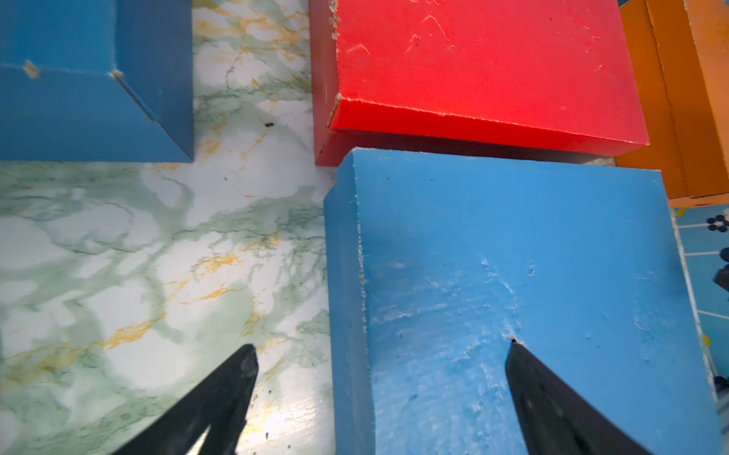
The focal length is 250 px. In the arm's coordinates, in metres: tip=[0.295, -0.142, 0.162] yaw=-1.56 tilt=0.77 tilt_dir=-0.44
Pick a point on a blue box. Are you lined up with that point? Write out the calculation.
Blue box: at (97, 59)
Going straight down, the gripper lands at: (311, 307)
Error right in the picture ~ -0.111 m
Error up in the picture ~ 0.108 m
Picture right, in the arm's axes = (cos(yaw), sin(yaw)) = (cos(-1.56), sin(-1.56)) = (0.011, -1.000)
Picture up, in the arm's axes = (-sin(yaw), cos(yaw)) = (1.000, 0.011)
Move = error right * picture right + error up * picture up = -0.111 * (0.011, -1.000) + 0.108 * (1.000, 0.011) = (0.107, 0.112) m
Target = tip + move = (0.295, -0.142) + (0.107, 0.112) = (0.402, -0.030) m
Distance to move = sqrt(0.107**2 + 0.112**2) = 0.155 m
Lined up (within 0.02 m)? 0.155 >= 0.02, so no
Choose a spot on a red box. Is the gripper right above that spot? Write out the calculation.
Red box: at (510, 73)
Going straight down, the gripper lands at: (311, 307)
Error right in the picture ~ 0.123 m
Error up in the picture ~ 0.172 m
Picture right, in the arm's axes = (cos(yaw), sin(yaw)) = (cos(-1.56), sin(-1.56)) = (0.011, -1.000)
Picture up, in the arm's axes = (-sin(yaw), cos(yaw)) = (1.000, 0.011)
Move = error right * picture right + error up * picture up = 0.123 * (0.011, -1.000) + 0.172 * (1.000, 0.011) = (0.173, -0.121) m
Target = tip + move = (0.295, -0.142) + (0.173, -0.121) = (0.468, -0.263) m
Distance to move = sqrt(0.173**2 + (-0.121)**2) = 0.211 m
Lined up (within 0.02 m)? 0.211 >= 0.02, so no
